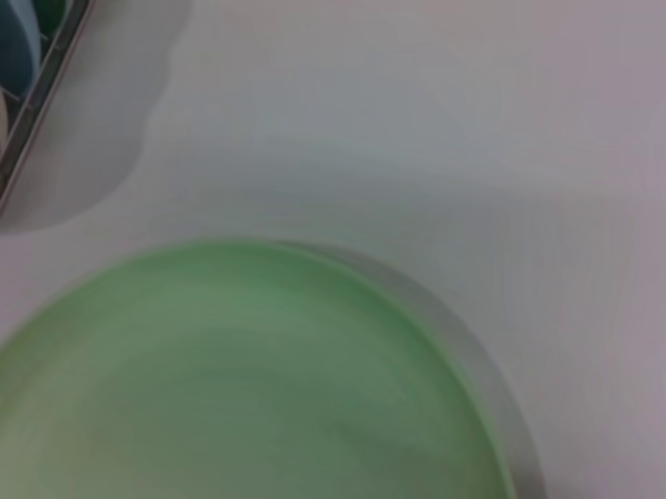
[request] Along the viewing direction, how far away is the spot at pixel (609, 301)? (Unit: cm)
[reply] ~20.7 cm
[request] Along the viewing direction, how far away is the plate at pixel (239, 385)? (Unit: cm)
[reply] ~23.1 cm
[request] Along the viewing direction, how far away is the spot at pixel (222, 427)? (Unit: cm)
[reply] ~22.8 cm
[request] Along the viewing direction, how far away is the spot at pixel (507, 396)? (Unit: cm)
[reply] ~20.5 cm
[request] Along the viewing direction, how far away is the spot at pixel (165, 82)? (Unit: cm)
[reply] ~30.3 cm
